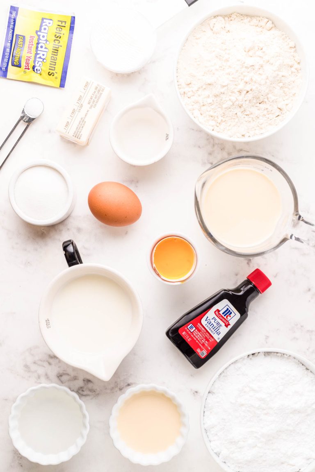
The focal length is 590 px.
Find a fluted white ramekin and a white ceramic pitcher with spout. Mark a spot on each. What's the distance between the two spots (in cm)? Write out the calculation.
Fluted white ramekin: at (142, 455), depth ≈ 60.2 cm
White ceramic pitcher with spout: at (90, 318), depth ≈ 60.7 cm
Difference across the image ≈ 14.9 cm
Depth difference = 60.7 - 60.2 = 0.5 cm
Total distance = sqrt(difference across the image^2 + depth difference^2) = sqrt(14.9^2 + 0.5^2) = 14.9 cm
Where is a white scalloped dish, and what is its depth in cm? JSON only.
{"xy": [48, 424], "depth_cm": 61.1}
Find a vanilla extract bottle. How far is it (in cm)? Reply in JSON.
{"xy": [215, 319], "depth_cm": 61.8}
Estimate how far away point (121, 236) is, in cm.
64.7
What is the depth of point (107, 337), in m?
0.606
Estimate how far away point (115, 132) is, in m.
0.625
